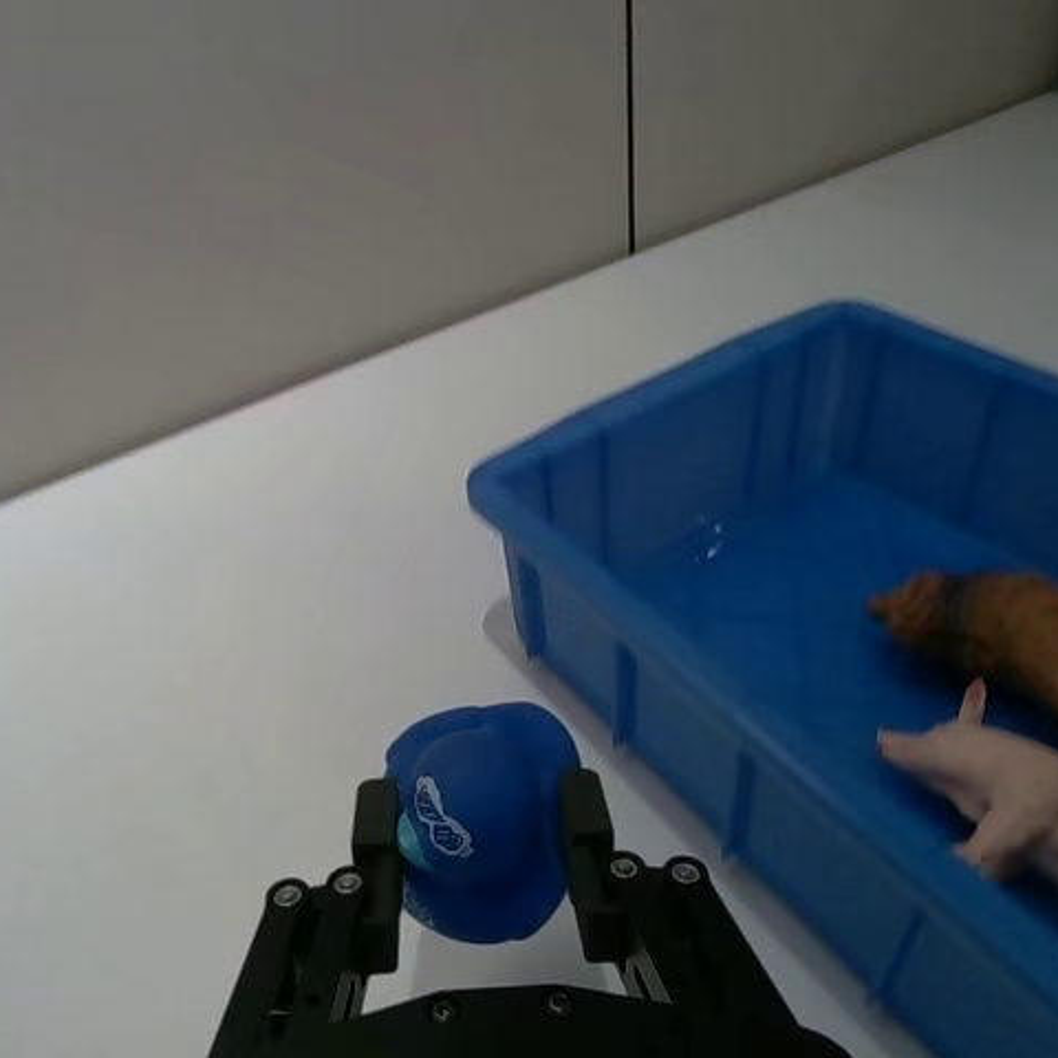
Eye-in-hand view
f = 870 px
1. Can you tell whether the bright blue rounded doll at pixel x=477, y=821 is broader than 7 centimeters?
nope
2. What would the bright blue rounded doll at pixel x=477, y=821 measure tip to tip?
It's about 4.5 centimeters long.
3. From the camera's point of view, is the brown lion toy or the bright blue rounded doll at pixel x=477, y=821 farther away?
The more distant is the brown lion toy.
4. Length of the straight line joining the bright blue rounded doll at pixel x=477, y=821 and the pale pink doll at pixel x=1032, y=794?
Close to 14.1 centimeters.
